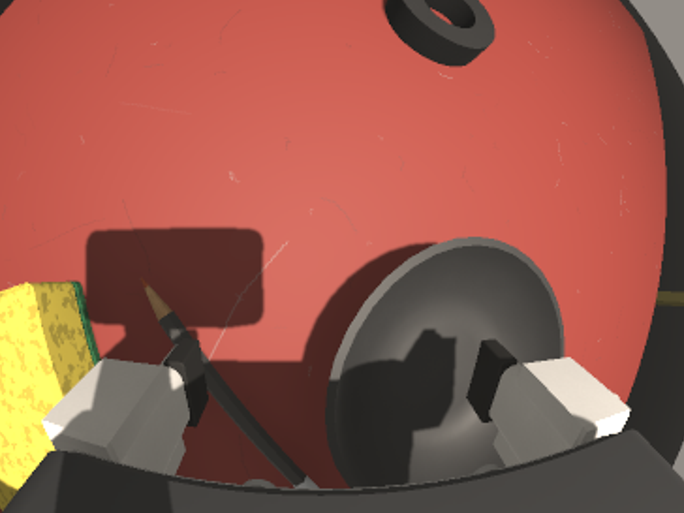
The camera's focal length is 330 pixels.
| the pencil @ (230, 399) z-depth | 4.1 in |
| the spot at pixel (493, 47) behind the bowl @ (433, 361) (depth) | 1.1 in |
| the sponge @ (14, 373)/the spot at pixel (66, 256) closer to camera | The sponge @ (14, 373) |
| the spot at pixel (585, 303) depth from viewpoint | 6.6 in |
